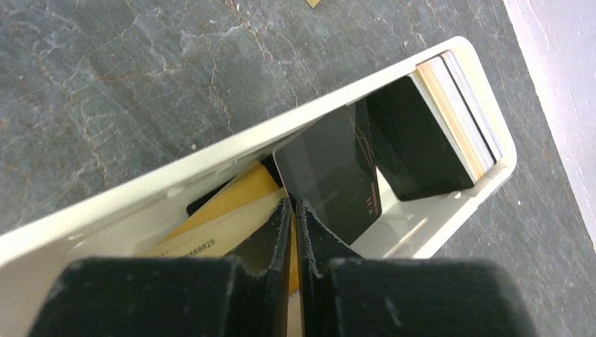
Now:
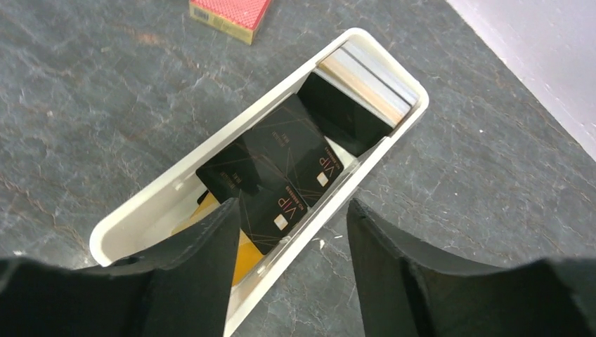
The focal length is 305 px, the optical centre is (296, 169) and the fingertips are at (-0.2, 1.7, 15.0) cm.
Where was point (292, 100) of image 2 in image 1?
[360, 107]
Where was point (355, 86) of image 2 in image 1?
[445, 115]
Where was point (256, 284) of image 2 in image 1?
out of view
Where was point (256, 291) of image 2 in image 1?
out of view
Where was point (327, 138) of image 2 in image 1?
[377, 169]
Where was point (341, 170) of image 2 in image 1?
[378, 216]
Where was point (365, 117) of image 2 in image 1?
[445, 159]
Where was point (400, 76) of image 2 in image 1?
[492, 121]
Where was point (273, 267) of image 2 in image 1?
out of view
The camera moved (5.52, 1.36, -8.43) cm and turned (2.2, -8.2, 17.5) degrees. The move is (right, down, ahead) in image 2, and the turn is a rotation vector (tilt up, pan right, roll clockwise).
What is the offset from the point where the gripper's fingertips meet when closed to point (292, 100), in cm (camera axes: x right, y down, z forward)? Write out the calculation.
Match in image 1: (360, 107)
Lens distortion: small
Corrected for the turn = (360, 107) rotated by (-2.2, 8.2, -17.5) degrees = (385, 93)
Shift in x = 385 − 292 = 93 px
Pixels from centre = 385 − 296 = 89 px
Depth = (focal length × move right − pixels from centre × move ahead) ÷ shift = (305 × 5.52 − 89 × (-8.43)) ÷ 93 = (1683.6 − (-750.27)) ÷ 93 = 2433.87 ÷ 93 = 26.2 cm
Right of the camera = (x − centre x) × depth ÷ focal length = (292 − 296) × 26.2 ÷ 305 = -0.3 cm
Down from the camera = (y − centre y) × depth ÷ focal length = (100 − 169) × 26.2 ÷ 305 = -5.9 cm
Offset = (right, down, depth) − fingertips = (-0.3, -5.9, 26.2) − (-0.2, 1.7, 15.0) = (-0.1, -7.6, 11.2) cm
Between the fingers? no
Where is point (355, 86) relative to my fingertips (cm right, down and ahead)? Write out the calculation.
Match in image 1: (445, 115)
Lens distortion: small
Corrected for the turn = (445, 115) rotated by (-2.2, 8.2, -17.5) degrees = (477, 71)
Shift in x = 477 − 355 = 122 px
Pixels from centre = 477 − 296 = 181 px
Depth = (focal length × move right − pixels from centre × move ahead) ÷ shift = (305 × 5.52 − 181 × (-8.43)) ÷ 122 = (1683.6 − (-1525.83)) ÷ 122 = 3209.43 ÷ 122 = 26.3 cm
Right of the camera = (x − centre x) × depth ÷ focal length = (355 − 296) × 26.3 ÷ 305 = 5.1 cm
Down from the camera = (y − centre y) × depth ÷ focal length = (86 − 169) × 26.3 ÷ 305 = -7.2 cm
Offset = (right, down, depth) − fingertips = (5.1, -7.2, 26.3) − (-0.2, 1.7, 15.0) = (5.3, -8.9, 11.3) cm
Between the fingers? no
